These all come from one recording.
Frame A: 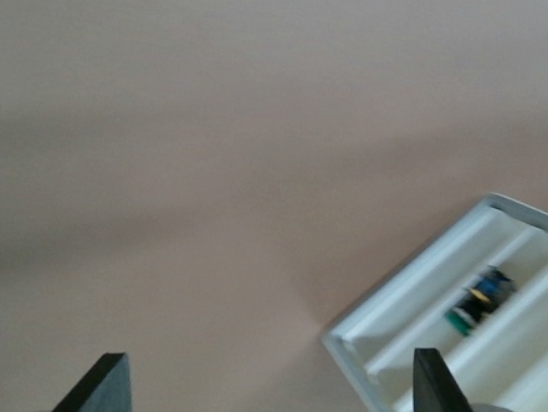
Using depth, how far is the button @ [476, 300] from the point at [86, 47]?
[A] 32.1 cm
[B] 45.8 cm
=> B
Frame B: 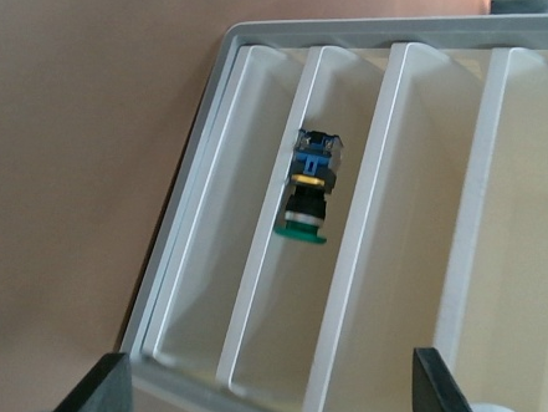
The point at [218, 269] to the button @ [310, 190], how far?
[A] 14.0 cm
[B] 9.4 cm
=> B
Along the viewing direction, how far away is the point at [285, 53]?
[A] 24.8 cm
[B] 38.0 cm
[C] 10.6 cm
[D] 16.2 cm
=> B
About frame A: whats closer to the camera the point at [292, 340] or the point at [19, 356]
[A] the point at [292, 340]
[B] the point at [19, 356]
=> B
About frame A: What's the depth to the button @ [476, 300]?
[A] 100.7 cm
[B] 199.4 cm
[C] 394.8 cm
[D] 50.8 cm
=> D
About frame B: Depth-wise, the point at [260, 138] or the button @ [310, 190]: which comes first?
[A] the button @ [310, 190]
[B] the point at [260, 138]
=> A
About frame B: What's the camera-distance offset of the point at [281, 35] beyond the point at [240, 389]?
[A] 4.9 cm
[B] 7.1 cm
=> A
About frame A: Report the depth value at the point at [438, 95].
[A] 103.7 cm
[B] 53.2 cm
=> B
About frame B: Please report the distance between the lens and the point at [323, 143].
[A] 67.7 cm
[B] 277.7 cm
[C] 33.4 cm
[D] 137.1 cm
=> C
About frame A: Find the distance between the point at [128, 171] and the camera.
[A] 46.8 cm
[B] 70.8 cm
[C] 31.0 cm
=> A
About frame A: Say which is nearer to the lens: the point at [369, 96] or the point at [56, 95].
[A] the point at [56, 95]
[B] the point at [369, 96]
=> A
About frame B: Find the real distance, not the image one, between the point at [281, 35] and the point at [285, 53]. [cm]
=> 1.8 cm.
